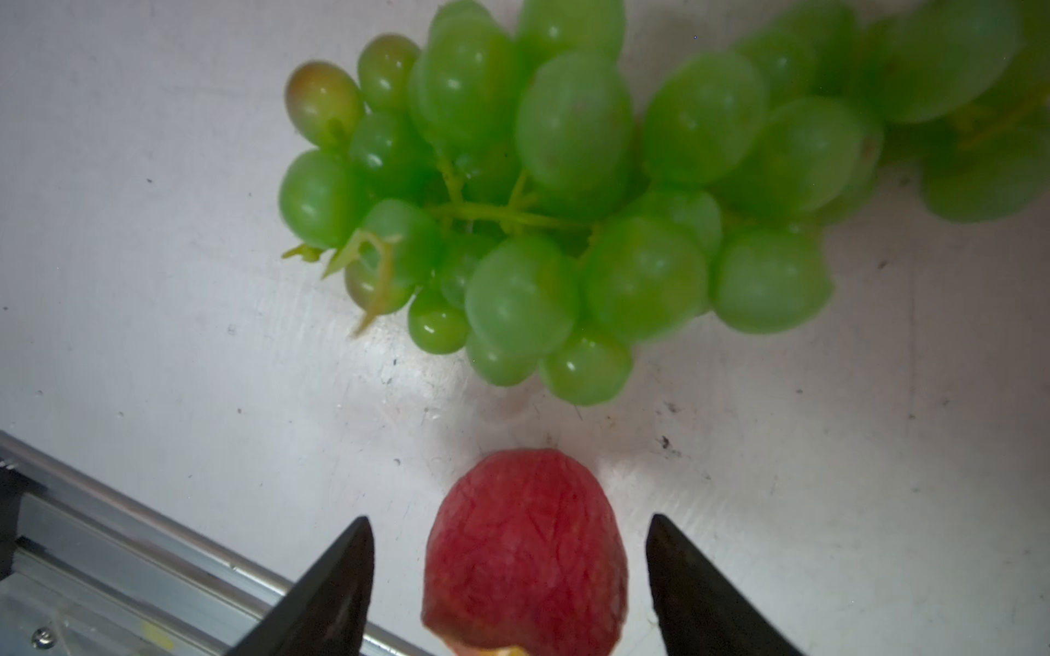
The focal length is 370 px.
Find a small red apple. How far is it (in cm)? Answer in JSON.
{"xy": [526, 558], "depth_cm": 8.2}
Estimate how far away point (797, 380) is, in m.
0.114
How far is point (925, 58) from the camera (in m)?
0.062
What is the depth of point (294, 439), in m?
0.140
